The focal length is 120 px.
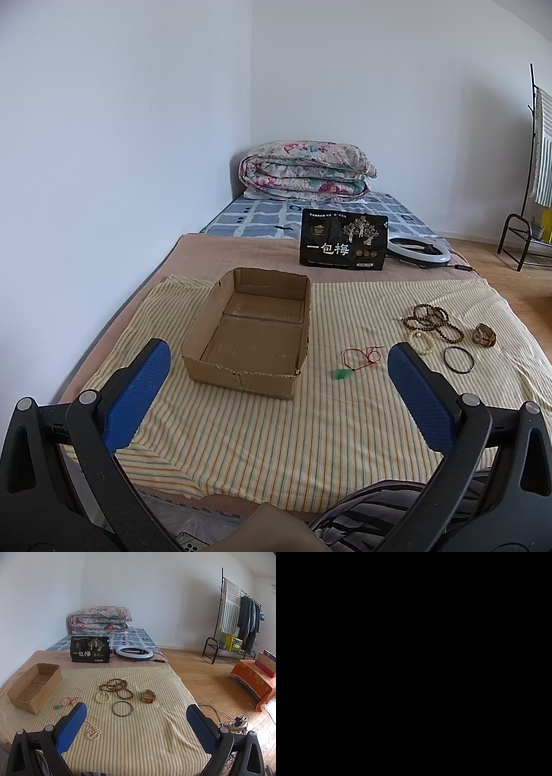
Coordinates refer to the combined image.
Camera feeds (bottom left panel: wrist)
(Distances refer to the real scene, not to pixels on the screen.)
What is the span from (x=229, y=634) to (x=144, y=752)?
7.234 ft

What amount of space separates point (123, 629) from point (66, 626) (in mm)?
713

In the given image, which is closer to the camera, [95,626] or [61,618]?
[61,618]

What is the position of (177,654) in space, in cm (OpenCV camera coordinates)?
(64.2, -16.2, 189.0)

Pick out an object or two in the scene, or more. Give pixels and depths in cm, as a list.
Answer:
- black pouch [89,649]: 63.9 cm

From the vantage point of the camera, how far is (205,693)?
3.327 feet

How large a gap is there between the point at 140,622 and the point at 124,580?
722 mm

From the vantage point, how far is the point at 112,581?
145.4cm

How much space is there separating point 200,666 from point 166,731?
1472 mm

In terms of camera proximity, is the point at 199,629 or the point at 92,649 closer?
the point at 92,649

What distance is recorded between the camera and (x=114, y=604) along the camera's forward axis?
163.5cm

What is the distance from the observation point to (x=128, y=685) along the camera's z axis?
49.7 cm

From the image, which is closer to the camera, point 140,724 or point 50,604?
point 140,724

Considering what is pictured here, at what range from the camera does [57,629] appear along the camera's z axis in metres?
1.017

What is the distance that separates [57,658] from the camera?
2.181 ft

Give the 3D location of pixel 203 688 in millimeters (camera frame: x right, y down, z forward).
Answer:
(681, 246, 1089)

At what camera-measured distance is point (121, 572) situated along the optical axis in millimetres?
1404

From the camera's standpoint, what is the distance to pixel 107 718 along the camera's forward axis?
339 millimetres
